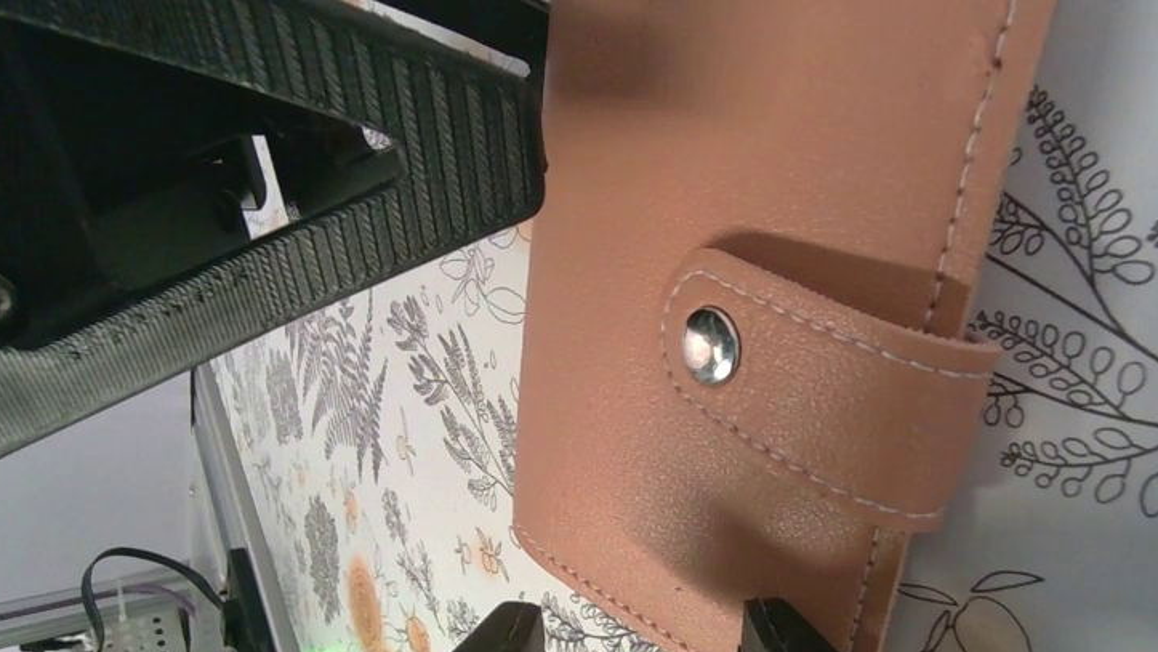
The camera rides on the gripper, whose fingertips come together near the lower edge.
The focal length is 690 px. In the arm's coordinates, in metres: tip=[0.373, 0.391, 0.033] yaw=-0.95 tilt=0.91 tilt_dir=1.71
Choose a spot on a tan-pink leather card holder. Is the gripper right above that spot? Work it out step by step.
Tan-pink leather card holder: pixel (779, 135)
Spot straight below the gripper: (701, 617)
Gap right in the picture: about 0.020 m
Gap up in the picture: about 0.063 m
Picture right, in the arm's axes = (cos(yaw), sin(yaw)) = (cos(-0.95), sin(-0.95)) = (0.582, -0.813)
Picture up, in the arm's axes = (-sin(yaw), cos(yaw)) = (0.813, 0.582)
Move = gap right * picture right + gap up * picture up = 0.020 * (0.582, -0.813) + 0.063 * (0.813, 0.582) = (0.063, 0.020) m
New position = tip + move = (0.373, 0.391) + (0.063, 0.020) = (0.436, 0.411) m
Distance to move = sqrt(0.063^2 + 0.020^2) = 0.066 m
Lined up (within 0.02 m)? 0.066 >= 0.02, so no
